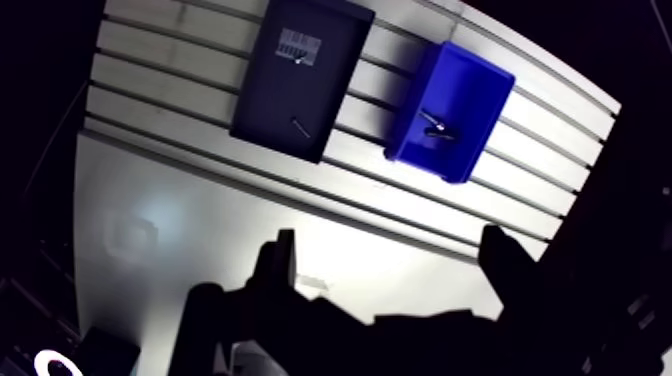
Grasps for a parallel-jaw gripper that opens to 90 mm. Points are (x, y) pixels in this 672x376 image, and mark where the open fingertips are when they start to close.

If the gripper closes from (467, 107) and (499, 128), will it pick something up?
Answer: Yes

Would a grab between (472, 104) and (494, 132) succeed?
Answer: Yes

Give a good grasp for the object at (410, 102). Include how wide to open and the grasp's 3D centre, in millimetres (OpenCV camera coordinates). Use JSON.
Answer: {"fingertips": [[400, 90], [437, 85]], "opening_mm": 47, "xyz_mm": [118, -126, 443]}

